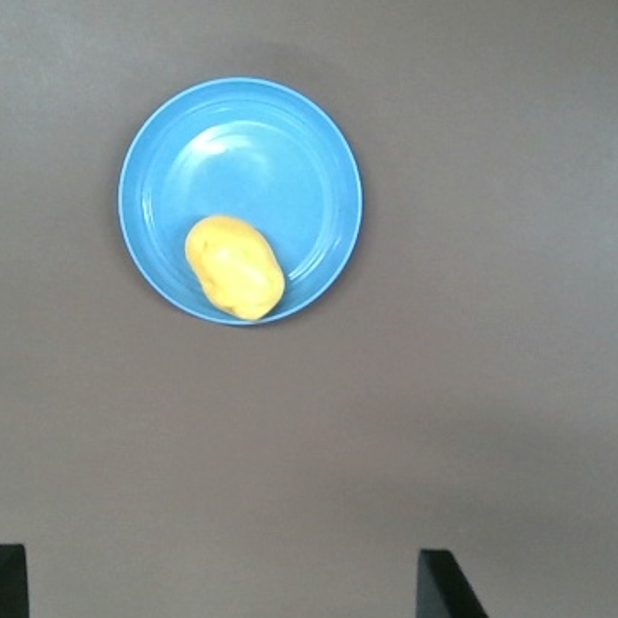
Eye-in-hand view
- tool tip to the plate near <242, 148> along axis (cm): 41
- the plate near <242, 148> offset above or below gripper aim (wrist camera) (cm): 16 up
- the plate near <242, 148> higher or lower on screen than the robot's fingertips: higher
